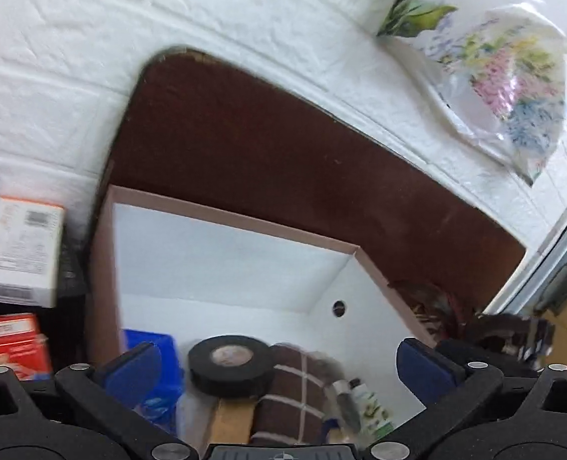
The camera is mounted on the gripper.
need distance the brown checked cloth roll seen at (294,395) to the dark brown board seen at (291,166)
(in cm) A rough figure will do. My estimate is 22 cm.
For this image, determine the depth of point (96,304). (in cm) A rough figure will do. Its depth is about 24 cm.
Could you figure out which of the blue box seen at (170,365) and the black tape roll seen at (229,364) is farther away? Looks like the black tape roll.
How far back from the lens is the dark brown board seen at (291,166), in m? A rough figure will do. The depth is 0.36 m.
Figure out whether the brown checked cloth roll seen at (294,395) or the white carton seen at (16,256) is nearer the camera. The white carton, by the look of it.
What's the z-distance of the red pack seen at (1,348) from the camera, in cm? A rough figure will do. 17 cm, roughly.
